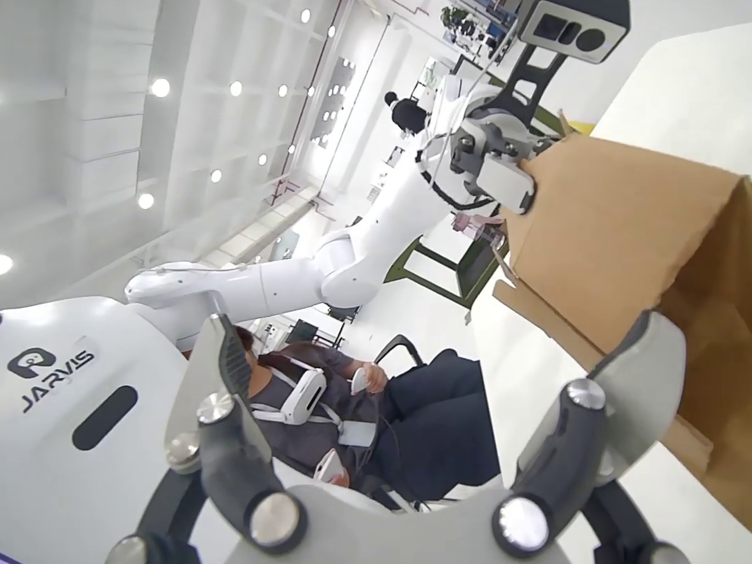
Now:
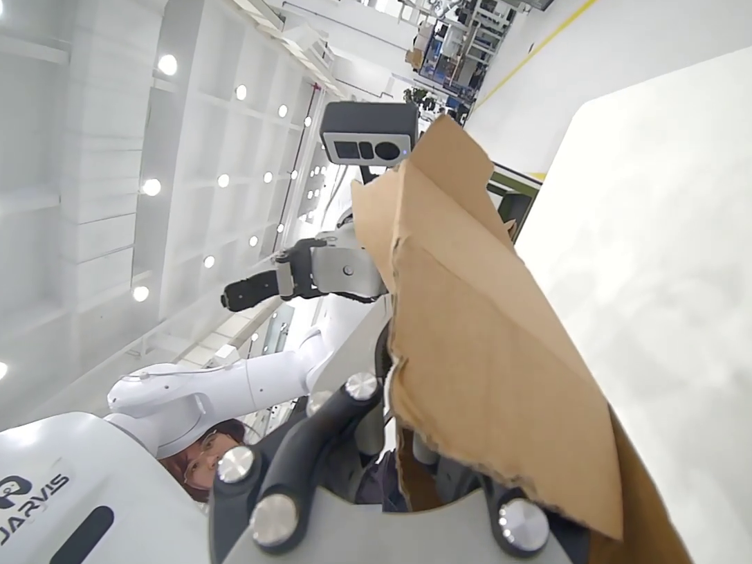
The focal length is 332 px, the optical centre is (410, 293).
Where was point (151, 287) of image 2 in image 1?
[156, 195]
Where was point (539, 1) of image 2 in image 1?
out of view
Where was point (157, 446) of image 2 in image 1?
[176, 339]
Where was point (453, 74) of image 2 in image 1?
out of view
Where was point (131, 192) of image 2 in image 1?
[139, 91]
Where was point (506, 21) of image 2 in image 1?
out of view
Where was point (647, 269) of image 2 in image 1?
hidden
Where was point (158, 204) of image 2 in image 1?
[165, 107]
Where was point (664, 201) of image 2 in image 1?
[734, 153]
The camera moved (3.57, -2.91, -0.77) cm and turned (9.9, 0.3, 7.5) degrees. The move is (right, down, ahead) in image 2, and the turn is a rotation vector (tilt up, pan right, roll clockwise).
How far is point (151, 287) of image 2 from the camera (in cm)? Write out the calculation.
In image 1: (156, 195)
Lens distortion: small
With the camera's turn undone = (156, 195) rotated by (-9.9, -0.3, -7.5) degrees = (153, 287)
Shift in x = 153 - 151 = 2 px, too small to triangulate
Estimated depth ~ 466.7 cm
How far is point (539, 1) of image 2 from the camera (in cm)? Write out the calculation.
In image 1: out of view, so can't triangulate
Estimated depth ~ 326.1 cm
